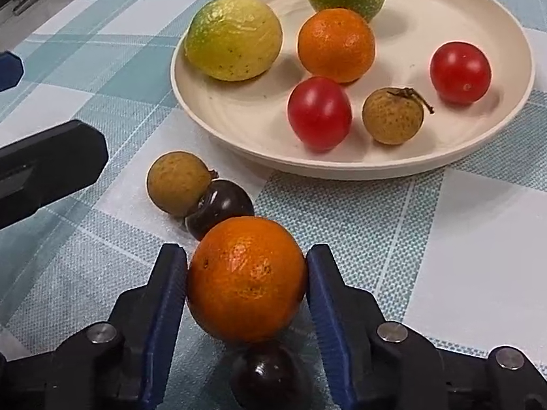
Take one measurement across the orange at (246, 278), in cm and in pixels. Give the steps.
Real span ≈ 3.8 cm
Opposite edges: (246, 216), (246, 343)
Span in the image = 343 - 216 = 127 px
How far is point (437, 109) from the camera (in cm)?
17.8
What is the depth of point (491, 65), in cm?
18.6
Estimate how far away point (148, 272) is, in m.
0.158
